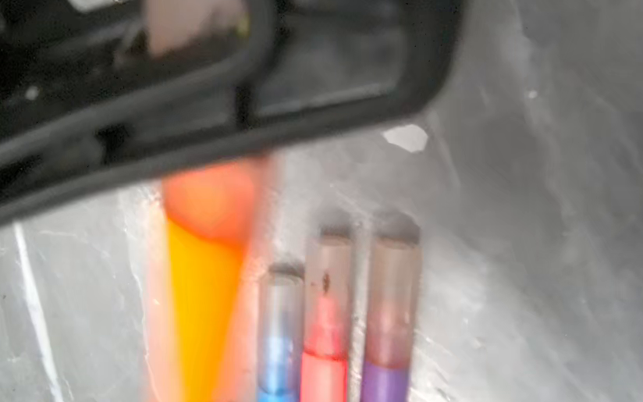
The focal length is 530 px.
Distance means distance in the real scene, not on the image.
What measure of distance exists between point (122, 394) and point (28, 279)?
0.201 feet

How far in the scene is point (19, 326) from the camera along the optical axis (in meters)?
0.217

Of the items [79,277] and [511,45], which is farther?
[79,277]

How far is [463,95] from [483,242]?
0.146ft

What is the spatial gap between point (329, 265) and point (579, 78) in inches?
3.60

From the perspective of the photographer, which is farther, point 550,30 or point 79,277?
point 79,277

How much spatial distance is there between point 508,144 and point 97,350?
0.561 feet

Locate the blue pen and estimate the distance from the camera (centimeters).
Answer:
(277, 392), 18.9 centimeters

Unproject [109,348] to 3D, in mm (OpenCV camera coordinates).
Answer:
(-88, 57, 211)

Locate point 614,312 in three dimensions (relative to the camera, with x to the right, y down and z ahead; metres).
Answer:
(0.084, 0.030, 0.181)

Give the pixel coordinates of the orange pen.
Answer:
(203,320)

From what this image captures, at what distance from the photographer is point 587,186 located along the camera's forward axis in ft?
0.578

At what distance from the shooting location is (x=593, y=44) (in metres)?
0.170

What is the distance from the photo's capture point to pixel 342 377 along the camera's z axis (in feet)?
0.609

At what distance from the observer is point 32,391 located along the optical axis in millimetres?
220

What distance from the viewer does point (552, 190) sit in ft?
0.584

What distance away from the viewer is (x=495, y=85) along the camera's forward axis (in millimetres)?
175

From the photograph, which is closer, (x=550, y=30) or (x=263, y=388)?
(x=550, y=30)

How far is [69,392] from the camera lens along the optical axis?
0.217 m
